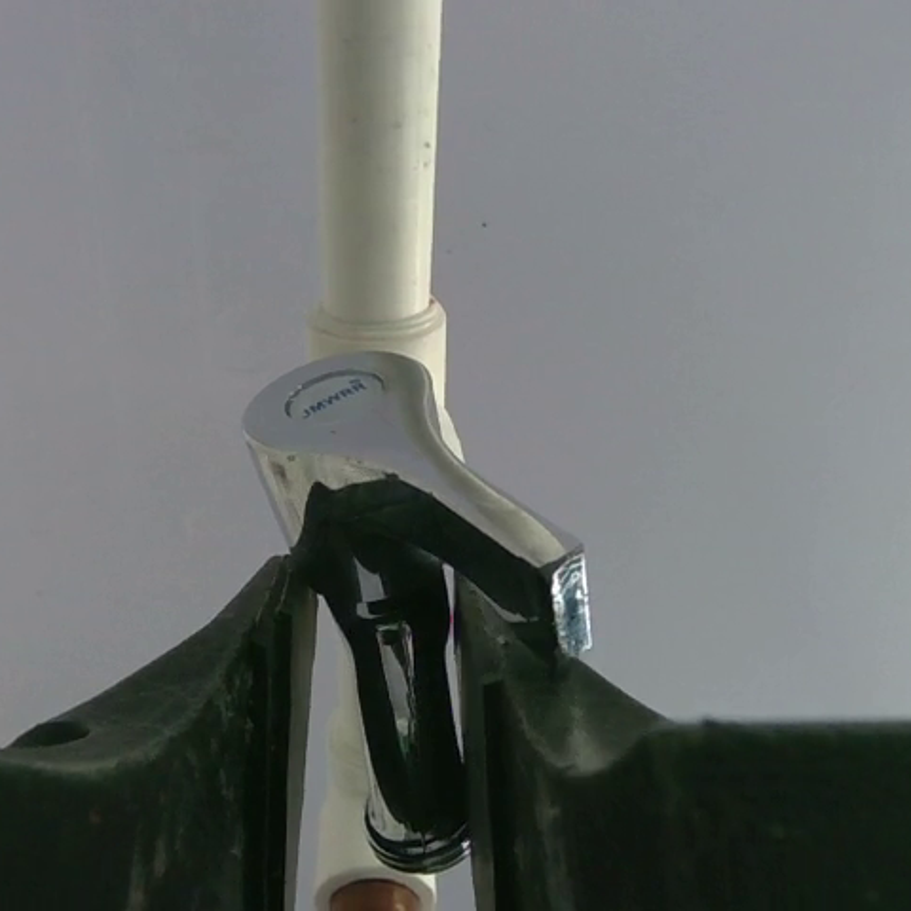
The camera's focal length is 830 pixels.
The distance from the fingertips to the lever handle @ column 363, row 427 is 36 millimeters.
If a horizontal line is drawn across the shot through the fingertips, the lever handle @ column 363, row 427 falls above it.
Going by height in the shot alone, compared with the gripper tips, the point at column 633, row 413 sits higher.
